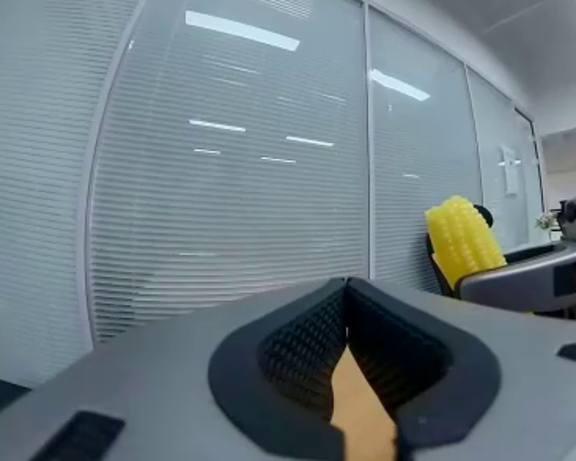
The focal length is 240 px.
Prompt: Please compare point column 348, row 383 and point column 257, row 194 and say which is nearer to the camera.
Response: point column 348, row 383

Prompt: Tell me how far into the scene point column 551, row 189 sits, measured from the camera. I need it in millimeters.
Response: 2165 millimeters

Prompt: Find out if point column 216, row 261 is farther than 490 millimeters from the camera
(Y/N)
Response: Y

